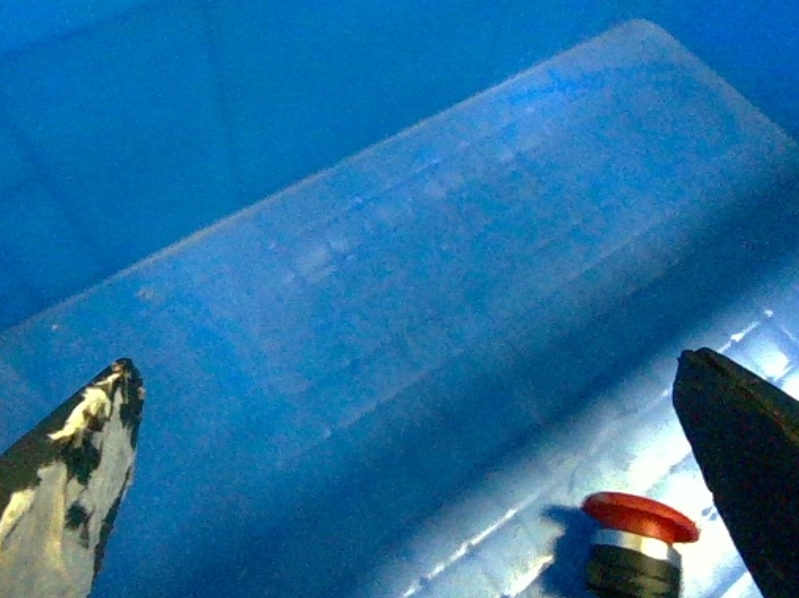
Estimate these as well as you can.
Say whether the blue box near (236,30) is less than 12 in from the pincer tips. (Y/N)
Y
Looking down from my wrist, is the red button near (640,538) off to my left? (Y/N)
N
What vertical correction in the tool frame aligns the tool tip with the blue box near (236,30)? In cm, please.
In the gripper frame, the vertical correction needed to align with the blue box near (236,30) is 2.2 cm up.
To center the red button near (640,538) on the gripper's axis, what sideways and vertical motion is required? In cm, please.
The gripper should go 9.2 cm to the right and 13.7 cm down.
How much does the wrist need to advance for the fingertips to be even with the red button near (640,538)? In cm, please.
The red button near (640,538) is 6.5 cm ahead.
